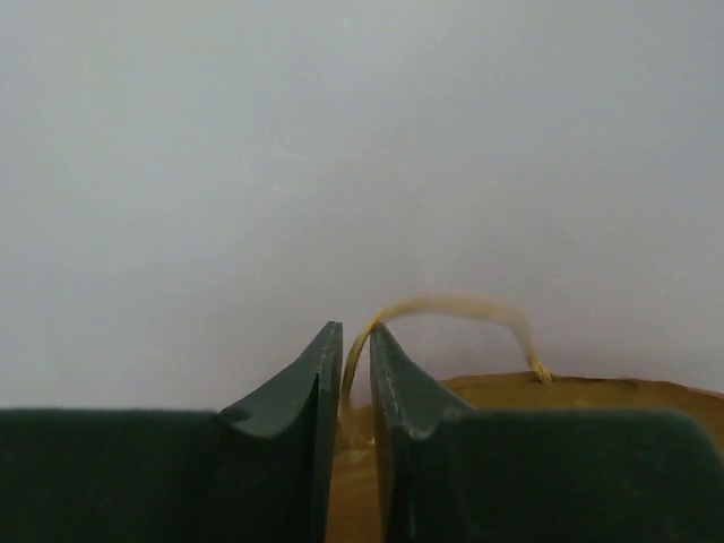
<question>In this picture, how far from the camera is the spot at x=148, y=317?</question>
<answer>Roughly 23.0 cm.</answer>
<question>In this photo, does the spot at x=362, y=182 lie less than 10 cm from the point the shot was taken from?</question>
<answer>nope</answer>
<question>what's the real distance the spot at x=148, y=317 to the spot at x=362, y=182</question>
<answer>About 13.5 cm.</answer>
